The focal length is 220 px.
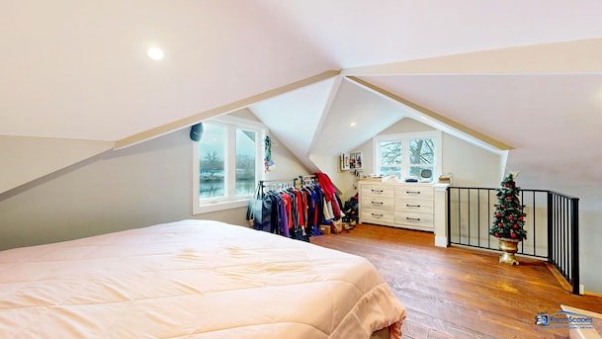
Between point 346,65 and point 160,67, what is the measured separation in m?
1.62

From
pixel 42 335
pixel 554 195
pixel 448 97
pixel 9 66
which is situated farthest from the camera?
pixel 554 195

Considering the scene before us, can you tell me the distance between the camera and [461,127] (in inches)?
102

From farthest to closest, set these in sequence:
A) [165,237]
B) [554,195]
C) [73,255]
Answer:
[554,195] > [165,237] > [73,255]

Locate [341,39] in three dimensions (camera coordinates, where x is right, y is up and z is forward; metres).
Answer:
(0.31, 0.99, 1.68)

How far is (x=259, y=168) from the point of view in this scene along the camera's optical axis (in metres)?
3.54

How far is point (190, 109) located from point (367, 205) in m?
3.86

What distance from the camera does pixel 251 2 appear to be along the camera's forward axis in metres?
1.33

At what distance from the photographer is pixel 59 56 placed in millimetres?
1095

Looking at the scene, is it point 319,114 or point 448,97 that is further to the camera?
point 319,114

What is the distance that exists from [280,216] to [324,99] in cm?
176

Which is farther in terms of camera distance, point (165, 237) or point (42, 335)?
point (165, 237)

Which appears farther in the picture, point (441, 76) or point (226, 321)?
point (441, 76)

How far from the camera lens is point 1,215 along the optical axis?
1.51 metres

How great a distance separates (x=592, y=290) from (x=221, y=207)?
5.57m

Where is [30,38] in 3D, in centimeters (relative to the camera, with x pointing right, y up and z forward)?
(-121, 59, 99)

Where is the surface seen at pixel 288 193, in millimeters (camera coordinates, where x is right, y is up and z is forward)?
(-203, -377, 3552)

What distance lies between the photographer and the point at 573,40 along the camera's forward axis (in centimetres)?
123

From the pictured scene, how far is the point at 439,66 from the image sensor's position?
1.67 m

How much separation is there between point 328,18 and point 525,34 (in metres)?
1.11

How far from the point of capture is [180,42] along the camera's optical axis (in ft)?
4.34

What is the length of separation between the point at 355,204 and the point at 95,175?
425 centimetres

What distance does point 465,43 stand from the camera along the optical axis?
1.42m
